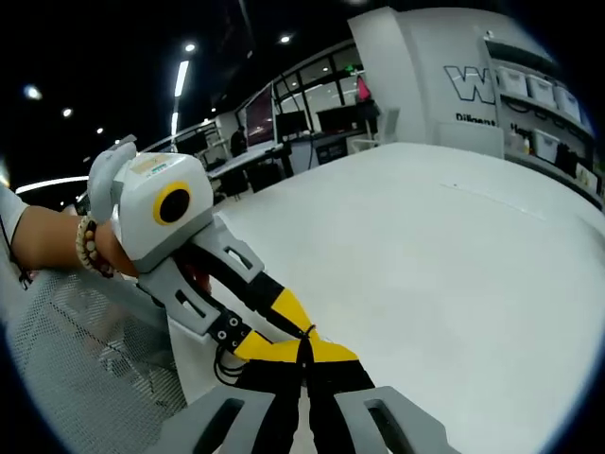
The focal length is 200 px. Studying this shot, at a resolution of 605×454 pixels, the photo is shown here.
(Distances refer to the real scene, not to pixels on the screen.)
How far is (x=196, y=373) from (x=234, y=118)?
5.422m

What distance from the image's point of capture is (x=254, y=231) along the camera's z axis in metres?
0.363

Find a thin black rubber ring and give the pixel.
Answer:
(307, 333)

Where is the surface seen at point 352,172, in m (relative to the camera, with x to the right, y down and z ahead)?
(0.136, -0.192, 0.546)

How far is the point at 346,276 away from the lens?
21.9 centimetres

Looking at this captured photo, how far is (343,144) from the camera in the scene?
1.923m

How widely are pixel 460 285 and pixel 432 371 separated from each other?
4.02 inches

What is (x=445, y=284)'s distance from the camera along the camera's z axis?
0.559ft

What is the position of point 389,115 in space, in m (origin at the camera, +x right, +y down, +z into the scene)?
(0.887, -1.290, 1.674)

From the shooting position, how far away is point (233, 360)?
0.154 meters

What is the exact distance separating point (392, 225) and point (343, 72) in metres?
3.667

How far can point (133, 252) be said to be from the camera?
3.28 inches

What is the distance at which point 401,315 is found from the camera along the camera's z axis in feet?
0.524

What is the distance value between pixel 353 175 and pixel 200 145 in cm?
324.5

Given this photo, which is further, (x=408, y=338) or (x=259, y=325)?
(x=259, y=325)

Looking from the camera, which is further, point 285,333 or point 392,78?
point 392,78

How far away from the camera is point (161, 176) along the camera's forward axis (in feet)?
0.278

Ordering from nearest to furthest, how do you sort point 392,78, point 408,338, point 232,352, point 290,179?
point 232,352
point 408,338
point 290,179
point 392,78
